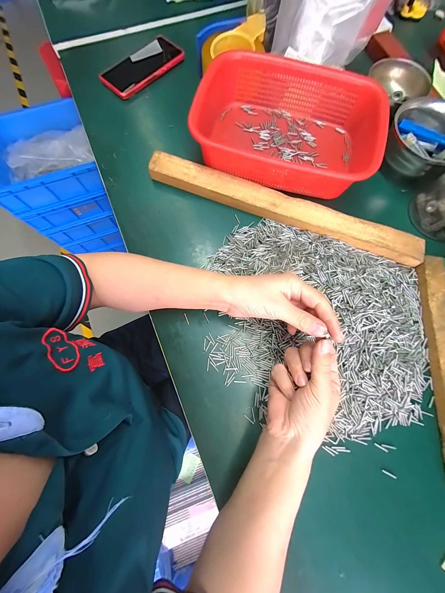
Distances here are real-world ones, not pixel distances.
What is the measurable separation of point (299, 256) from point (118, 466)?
12.92 inches

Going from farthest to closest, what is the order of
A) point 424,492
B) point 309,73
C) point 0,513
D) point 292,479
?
point 309,73
point 424,492
point 292,479
point 0,513

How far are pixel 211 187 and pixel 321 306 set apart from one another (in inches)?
10.17

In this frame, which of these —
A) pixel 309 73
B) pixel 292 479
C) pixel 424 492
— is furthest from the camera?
pixel 309 73

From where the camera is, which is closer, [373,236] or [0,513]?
[0,513]

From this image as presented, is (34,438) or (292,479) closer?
(34,438)

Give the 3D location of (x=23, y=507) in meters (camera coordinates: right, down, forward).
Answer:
(-0.125, 0.133, 0.138)

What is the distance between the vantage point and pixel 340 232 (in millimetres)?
337

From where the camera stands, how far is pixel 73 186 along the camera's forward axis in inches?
27.76

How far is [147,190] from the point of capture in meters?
0.384

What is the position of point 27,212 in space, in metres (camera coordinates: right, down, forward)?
(-0.649, -0.279, 0.729)

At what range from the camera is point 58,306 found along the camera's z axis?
246 mm

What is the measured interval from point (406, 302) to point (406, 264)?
6.0cm

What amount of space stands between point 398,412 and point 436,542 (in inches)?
5.57

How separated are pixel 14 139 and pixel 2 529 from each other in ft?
3.683

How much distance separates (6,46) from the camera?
4.979 feet

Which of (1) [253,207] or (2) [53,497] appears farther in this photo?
(1) [253,207]

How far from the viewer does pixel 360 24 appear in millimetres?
374

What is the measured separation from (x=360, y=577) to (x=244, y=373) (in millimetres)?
253

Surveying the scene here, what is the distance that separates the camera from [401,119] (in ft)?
1.167

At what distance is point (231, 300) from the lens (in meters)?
0.242

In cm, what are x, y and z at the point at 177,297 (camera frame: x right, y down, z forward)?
(-5.6, 0.1, 27.4)

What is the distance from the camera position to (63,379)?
215 millimetres
